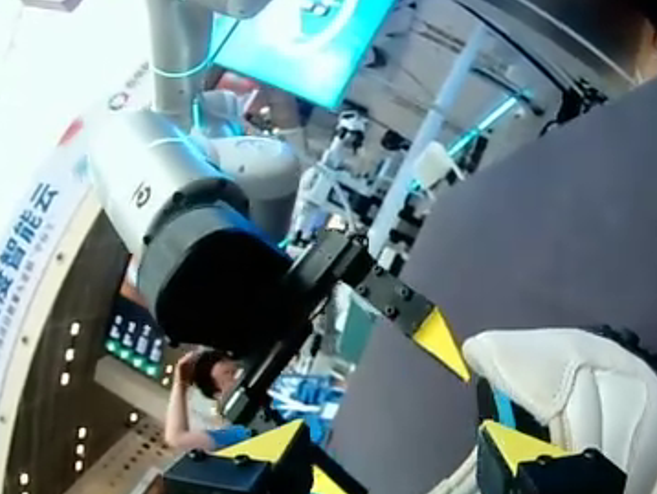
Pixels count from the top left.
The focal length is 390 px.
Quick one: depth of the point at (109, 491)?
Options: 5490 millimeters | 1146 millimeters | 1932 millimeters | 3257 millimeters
5490 millimeters
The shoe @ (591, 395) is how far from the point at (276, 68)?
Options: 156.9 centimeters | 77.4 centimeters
156.9 centimeters
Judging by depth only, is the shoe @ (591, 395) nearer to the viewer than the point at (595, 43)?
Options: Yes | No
Yes
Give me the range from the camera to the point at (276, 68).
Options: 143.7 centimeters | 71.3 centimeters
143.7 centimeters
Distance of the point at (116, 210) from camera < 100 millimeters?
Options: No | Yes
No
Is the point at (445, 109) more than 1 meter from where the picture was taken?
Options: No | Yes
Yes
